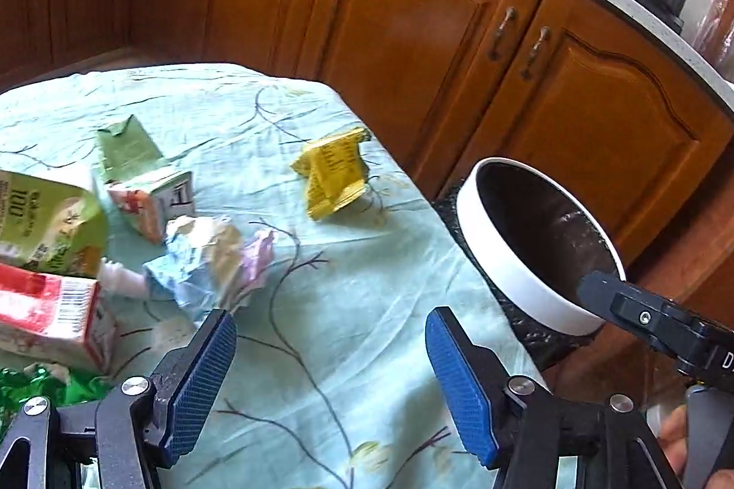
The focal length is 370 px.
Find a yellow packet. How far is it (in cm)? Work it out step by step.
Location: (336, 173)
Opposite edges: (325, 136), (346, 206)
Size in pixels = √((346 - 325)² + (206 - 136)²) = 73 px
Actual size ≈ 5.2 cm
Distance from the camera = focal length · actual size / size in pixels = 370 · 5.2 / 73 = 26.4 cm
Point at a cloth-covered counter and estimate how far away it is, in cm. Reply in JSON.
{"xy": [345, 281], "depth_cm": 23.7}
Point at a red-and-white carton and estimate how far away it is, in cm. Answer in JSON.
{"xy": [40, 311], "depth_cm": 12.5}
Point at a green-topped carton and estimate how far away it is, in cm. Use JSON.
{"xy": [142, 179], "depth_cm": 20.3}
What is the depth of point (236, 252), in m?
0.184
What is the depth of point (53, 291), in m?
0.134
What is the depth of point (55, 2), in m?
0.882
